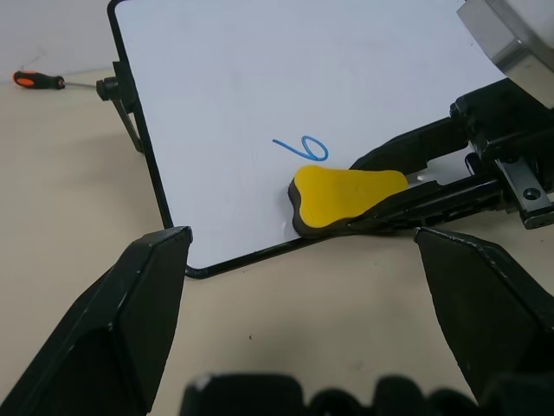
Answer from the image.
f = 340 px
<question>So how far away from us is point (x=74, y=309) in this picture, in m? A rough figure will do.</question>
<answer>about 0.06 meters</answer>
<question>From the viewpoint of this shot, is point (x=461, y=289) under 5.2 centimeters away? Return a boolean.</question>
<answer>false</answer>
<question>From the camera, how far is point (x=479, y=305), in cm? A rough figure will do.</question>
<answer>about 7 centimeters</answer>
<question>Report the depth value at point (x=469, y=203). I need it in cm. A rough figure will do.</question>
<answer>about 16 centimeters</answer>
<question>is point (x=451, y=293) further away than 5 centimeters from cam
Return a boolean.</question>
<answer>true</answer>
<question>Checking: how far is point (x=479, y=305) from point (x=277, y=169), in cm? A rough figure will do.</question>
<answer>about 14 centimeters</answer>
